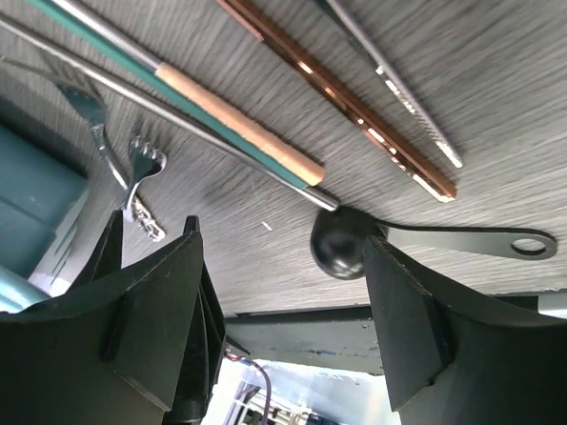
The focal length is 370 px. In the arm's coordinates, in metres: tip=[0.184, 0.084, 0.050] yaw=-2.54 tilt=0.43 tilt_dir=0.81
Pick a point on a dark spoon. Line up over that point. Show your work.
Dark spoon: pixel (340, 232)
Going straight down, the gripper lands at: (309, 186)
Gap right in the picture ≈ 0.019 m
Gap up in the picture ≈ -0.019 m
Picture right, in the arm's axes = (cos(yaw), sin(yaw)) = (cos(-2.54), sin(-2.54)) = (-0.824, -0.566)
Picture up, in the arm's axes = (-sin(yaw), cos(yaw)) = (0.566, -0.824)
Move = gap right × picture right + gap up × picture up = 0.019 × (-0.824, -0.566) + (-0.019) × (0.566, -0.824) = (-0.026, 0.005) m
New position = tip + move = (0.184, 0.084) + (-0.026, 0.005) = (0.158, 0.089) m
Distance to move = √((-0.026)² + 0.005²) = 0.026 m
Lined up already (within 0.02 m)? 0.026 ≥ 0.02, so no
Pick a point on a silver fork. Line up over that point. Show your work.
Silver fork: pixel (80, 91)
Going straight down, the gripper lands at: (309, 186)
Gap right in the picture ≈ -0.127 m
Gap up in the picture ≈ 0.008 m
Picture right, in the arm's axes = (cos(yaw), sin(yaw)) = (cos(-2.54), sin(-2.54)) = (-0.824, -0.566)
Picture up, in the arm's axes = (-sin(yaw), cos(yaw)) = (0.566, -0.824)
Move = gap right × picture right + gap up × picture up = -0.127 × (-0.824, -0.566) + 0.008 × (0.566, -0.824) = (0.109, 0.065) m
New position = tip + move = (0.184, 0.084) + (0.109, 0.065) = (0.293, 0.149) m
Distance to move = √(0.109² + 0.065²) = 0.127 m
Lined up already (within 0.02 m)? 0.127 ≥ 0.02, so no
